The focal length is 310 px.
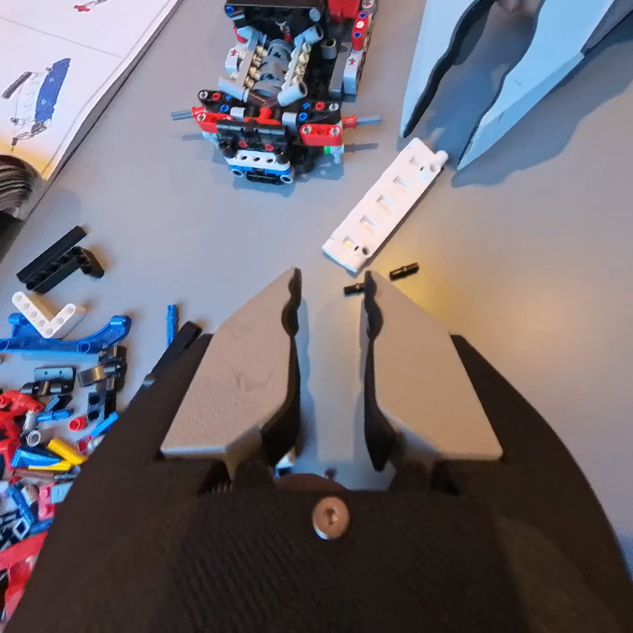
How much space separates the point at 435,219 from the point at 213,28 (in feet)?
0.74

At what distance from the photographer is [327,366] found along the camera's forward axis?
0.556 ft

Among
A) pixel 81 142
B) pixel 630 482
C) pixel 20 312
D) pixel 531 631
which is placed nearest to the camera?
pixel 531 631

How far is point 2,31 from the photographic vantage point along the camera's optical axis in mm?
252

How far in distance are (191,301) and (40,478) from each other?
0.12 metres

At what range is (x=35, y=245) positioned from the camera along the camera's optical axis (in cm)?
21.2

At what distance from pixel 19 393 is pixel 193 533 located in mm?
197

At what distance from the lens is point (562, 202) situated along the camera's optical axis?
166mm

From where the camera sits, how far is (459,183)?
0.582 ft

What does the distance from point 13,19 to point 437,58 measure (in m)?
0.34

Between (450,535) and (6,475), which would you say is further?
(6,475)

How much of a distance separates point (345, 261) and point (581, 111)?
0.570 ft

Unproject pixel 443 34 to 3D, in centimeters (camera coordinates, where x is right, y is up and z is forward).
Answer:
(6.4, 14.1, 14.4)

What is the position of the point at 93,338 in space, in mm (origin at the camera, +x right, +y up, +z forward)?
(-128, -12, 189)

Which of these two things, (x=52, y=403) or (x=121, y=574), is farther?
(x=52, y=403)

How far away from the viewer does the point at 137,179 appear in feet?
0.69

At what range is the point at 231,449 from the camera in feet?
0.22

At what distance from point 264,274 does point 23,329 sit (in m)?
0.15

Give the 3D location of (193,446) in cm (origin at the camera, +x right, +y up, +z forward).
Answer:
(-2.5, -2.6, 6.7)

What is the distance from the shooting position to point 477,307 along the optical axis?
0.16m

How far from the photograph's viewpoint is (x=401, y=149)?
187mm

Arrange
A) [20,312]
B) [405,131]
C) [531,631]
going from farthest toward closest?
[20,312], [405,131], [531,631]

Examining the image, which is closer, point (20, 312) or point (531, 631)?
point (531, 631)
